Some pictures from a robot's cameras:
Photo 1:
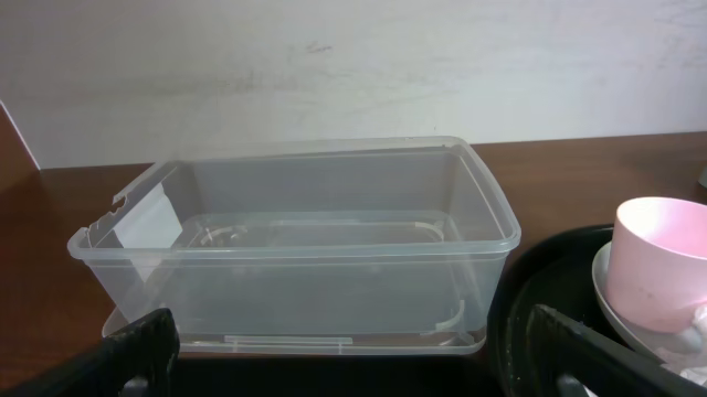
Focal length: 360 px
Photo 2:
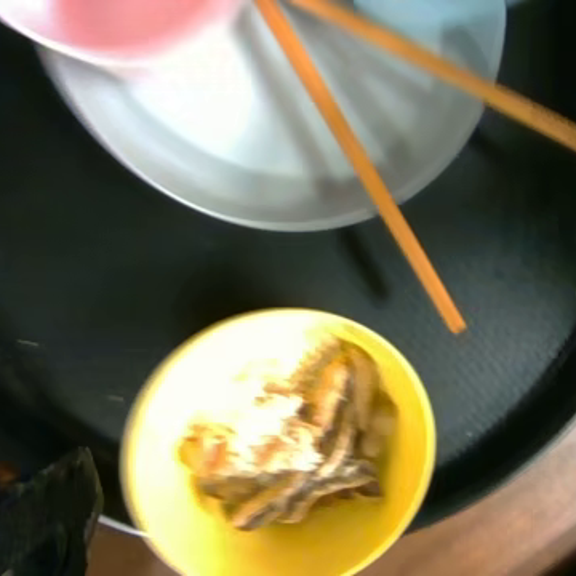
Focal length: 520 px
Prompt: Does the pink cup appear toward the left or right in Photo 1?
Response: right

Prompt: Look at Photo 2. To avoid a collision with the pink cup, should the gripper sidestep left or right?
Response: right

